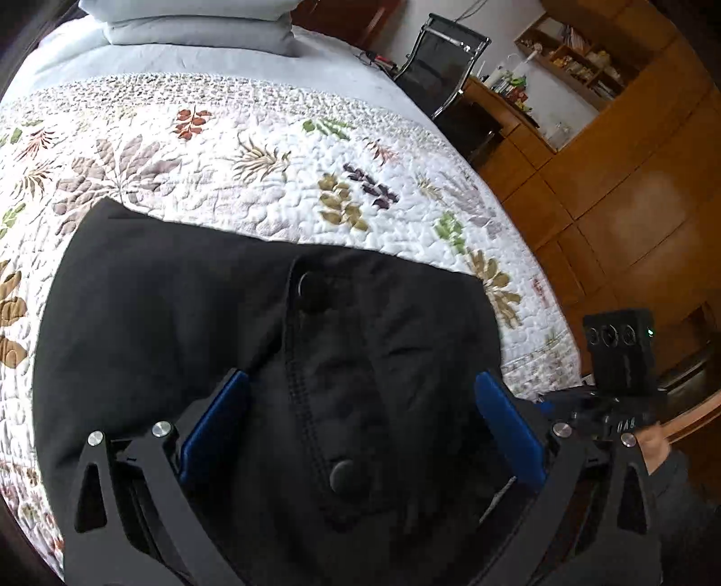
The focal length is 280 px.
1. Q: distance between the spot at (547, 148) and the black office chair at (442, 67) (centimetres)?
76.4 cm
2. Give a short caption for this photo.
Gripper over black clothing on a bed
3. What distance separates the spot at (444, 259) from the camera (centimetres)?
34.8 cm
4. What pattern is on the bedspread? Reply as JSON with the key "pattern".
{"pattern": "multicoloured leaves and flowers on white"}
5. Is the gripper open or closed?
The gripper is open.
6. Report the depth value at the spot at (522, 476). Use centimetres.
6.3 cm
